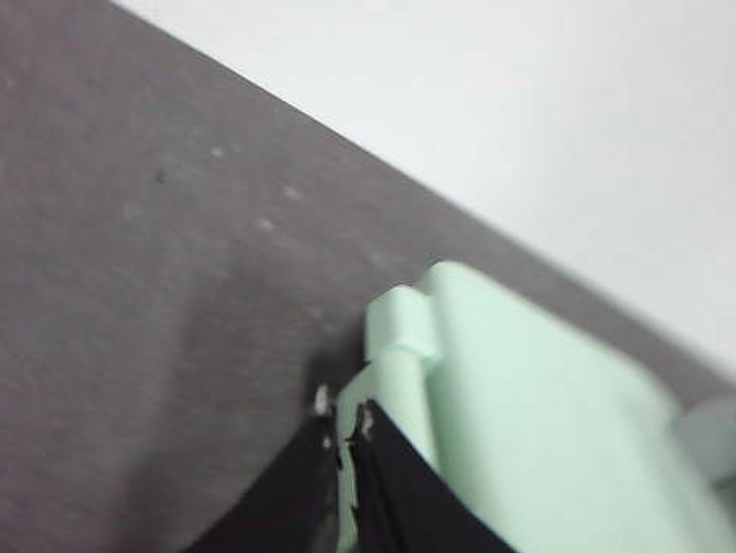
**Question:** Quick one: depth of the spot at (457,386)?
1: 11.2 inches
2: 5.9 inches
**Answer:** 1

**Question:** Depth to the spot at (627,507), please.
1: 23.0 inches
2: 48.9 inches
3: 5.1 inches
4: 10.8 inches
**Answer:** 4

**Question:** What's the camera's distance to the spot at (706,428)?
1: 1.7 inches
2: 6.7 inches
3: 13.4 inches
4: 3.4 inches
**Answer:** 3

